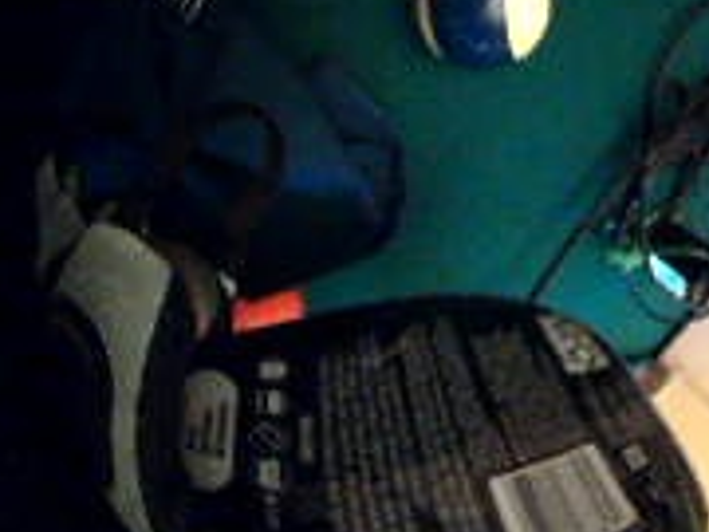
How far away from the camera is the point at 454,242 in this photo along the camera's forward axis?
0.212m

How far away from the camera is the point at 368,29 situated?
118 mm

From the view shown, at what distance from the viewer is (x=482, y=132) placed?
0.154 meters

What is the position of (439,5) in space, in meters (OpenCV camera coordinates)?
(0.021, -0.099, 0.086)

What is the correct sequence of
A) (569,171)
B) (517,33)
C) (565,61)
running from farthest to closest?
1. (569,171)
2. (565,61)
3. (517,33)

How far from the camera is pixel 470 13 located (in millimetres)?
80

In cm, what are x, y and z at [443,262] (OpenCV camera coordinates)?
(6.6, -0.2, 22.5)

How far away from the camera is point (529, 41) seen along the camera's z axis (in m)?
0.084

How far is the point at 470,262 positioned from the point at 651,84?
21.5cm

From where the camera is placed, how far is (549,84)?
131mm

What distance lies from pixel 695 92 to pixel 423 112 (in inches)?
10.40

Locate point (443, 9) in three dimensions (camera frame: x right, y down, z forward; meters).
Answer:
(0.023, -0.097, 0.086)

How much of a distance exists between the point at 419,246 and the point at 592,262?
0.712ft

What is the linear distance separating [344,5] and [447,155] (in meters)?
0.100

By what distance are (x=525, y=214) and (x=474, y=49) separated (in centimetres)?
14.8

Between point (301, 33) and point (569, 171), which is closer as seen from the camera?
point (301, 33)

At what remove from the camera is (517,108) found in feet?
0.470

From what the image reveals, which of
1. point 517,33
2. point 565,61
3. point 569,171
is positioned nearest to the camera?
point 517,33

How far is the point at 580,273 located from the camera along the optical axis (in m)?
0.270

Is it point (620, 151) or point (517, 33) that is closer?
point (517, 33)

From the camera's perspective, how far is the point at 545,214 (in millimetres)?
201

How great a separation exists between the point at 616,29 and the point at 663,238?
26.6 cm

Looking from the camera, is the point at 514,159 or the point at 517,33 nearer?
the point at 517,33
